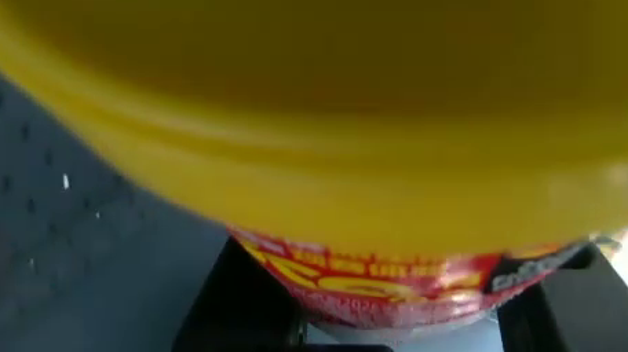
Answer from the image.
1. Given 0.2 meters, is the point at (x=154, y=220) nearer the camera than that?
nope
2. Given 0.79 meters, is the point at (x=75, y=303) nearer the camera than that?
yep
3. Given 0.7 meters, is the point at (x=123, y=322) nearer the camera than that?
yep
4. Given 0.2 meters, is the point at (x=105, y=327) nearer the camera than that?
nope
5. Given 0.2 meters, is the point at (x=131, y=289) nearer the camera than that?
nope
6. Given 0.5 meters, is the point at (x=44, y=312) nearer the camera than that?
yep
